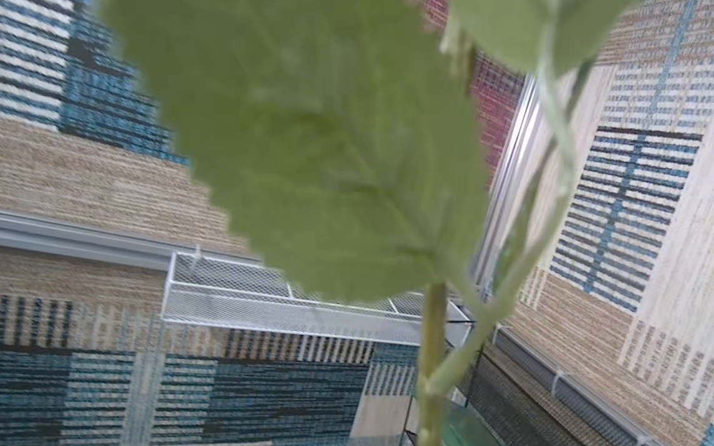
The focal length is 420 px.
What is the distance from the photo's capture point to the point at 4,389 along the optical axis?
59.7 centimetres

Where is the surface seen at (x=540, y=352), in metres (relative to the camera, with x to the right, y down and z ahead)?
(0.290, 0.191, 0.612)

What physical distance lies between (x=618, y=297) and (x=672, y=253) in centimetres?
8.8

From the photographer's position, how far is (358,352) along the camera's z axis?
0.741m

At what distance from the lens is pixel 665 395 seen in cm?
43.0

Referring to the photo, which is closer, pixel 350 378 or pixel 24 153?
pixel 24 153

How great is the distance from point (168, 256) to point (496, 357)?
50.2 centimetres

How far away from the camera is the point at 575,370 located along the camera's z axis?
0.551 m

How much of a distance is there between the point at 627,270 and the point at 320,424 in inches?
22.21

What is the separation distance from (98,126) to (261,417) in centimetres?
45.4

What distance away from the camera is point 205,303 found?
578mm

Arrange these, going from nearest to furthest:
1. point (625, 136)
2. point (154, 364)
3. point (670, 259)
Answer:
point (670, 259) < point (625, 136) < point (154, 364)

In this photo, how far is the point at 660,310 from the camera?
1.488ft

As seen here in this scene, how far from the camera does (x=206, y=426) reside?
0.688 m

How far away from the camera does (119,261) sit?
0.573 m

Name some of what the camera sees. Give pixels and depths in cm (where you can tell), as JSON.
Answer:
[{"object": "large leaf", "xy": [302, 110]}, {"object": "green stem", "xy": [433, 350], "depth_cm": 8.3}]

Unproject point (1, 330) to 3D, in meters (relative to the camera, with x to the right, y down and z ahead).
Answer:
(-0.424, 0.127, 0.583)

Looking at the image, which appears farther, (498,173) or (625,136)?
(498,173)
